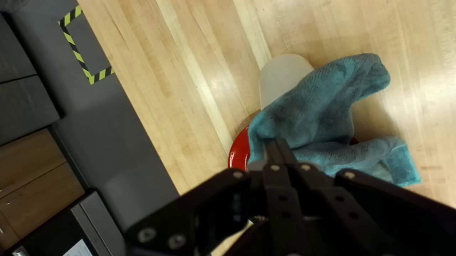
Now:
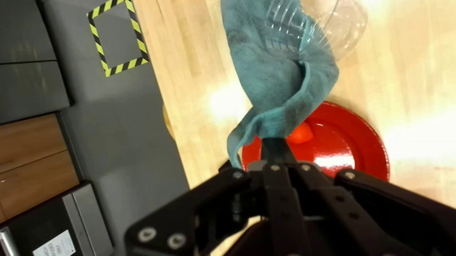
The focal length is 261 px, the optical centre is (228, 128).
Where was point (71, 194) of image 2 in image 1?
[79, 204]
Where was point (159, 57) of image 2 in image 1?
[128, 79]
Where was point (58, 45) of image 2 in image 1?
[36, 58]
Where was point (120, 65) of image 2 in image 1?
[103, 71]
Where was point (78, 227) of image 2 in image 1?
[92, 234]
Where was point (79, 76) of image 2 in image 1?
[63, 87]
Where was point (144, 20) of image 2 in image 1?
[105, 43]
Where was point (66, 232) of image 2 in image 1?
[81, 241]
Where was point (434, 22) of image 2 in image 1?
[406, 20]
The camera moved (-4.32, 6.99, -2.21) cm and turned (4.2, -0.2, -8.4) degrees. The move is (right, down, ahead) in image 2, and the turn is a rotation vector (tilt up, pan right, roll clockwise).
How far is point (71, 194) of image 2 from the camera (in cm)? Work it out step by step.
In image 1: (79, 204)
Lens distortion: small
With the camera's turn undone = (79, 204) rotated by (-4.2, 0.2, 8.4) degrees = (66, 202)
Parallax in y = 202 − 194 = 8 px, too small to triangulate
Depth by eye ≈ 250.3 cm
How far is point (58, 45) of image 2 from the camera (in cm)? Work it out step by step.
In image 1: (36, 58)
Lens distortion: small
With the camera's turn undone = (36, 58) rotated by (-4.2, 0.2, 8.4) degrees = (52, 52)
Parallax in y = 52 − 45 = 7 px, too small to triangulate
Depth by eye ≈ 236.2 cm
